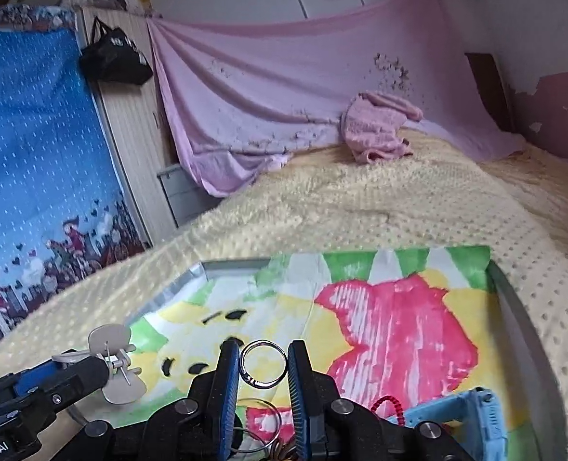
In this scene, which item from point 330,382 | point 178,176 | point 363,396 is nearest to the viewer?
point 330,382

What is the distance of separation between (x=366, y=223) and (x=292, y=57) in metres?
1.323

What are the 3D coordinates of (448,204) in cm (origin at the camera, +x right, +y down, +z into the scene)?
(29.1, -5.5, 46.6)

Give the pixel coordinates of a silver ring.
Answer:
[262,369]

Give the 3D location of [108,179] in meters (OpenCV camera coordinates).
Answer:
(-0.704, -0.232, 1.048)

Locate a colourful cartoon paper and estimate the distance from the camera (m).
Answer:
(391,320), 0.239 m

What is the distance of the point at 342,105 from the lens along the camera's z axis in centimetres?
132.3

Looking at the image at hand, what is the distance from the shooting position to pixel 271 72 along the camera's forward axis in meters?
1.422

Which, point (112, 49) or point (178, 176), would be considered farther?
point (178, 176)

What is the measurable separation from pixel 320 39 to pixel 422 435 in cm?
172.2

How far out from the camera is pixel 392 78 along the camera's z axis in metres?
1.319

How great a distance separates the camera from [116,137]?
3.867 ft

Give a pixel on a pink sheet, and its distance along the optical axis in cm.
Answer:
(281,94), 140.3 cm

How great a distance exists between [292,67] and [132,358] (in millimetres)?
1553

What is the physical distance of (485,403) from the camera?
100 mm

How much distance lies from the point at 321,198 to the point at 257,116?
0.891 m

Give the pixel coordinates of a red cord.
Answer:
(387, 404)

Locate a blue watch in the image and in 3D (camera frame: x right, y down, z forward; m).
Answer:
[468, 421], at (0.095, 0.088, 0.102)

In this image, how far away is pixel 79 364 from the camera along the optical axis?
121 mm

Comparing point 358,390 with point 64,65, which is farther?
point 64,65

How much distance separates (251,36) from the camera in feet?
4.669

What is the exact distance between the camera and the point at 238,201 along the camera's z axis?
0.802 m
